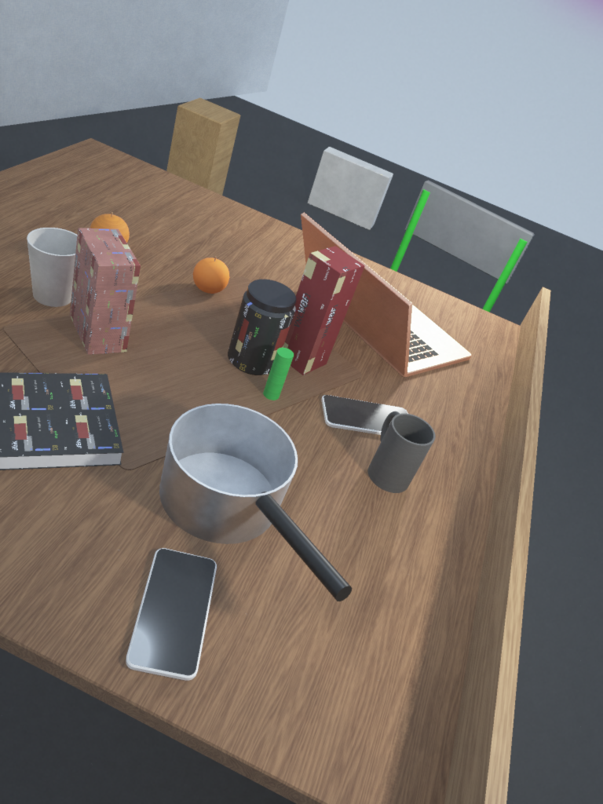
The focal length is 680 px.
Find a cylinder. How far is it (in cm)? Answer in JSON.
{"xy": [278, 374], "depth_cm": 110.3}
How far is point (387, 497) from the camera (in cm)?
104.1
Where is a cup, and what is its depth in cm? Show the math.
Position in the image: (50, 266)
Edges: (52, 228), (52, 305)
Apparent span = 305 − 228 = 77 px
Real span ≈ 13.0 cm
Depth = focal length × real span ÷ apparent span = 680 × 13.0 ÷ 77 = 114.8 cm
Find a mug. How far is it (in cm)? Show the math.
Position in the image: (400, 452)
Edges: (378, 486), (417, 416)
Apparent span = √((417 − 378)² + (486 − 416)²) = 80 px
Real span ≈ 12.3 cm
Depth = focal length × real span ÷ apparent span = 680 × 12.3 ÷ 80 = 104.5 cm
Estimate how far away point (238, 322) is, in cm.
113.6
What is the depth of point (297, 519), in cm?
95.4
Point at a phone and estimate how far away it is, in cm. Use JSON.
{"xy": [356, 414], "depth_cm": 116.4}
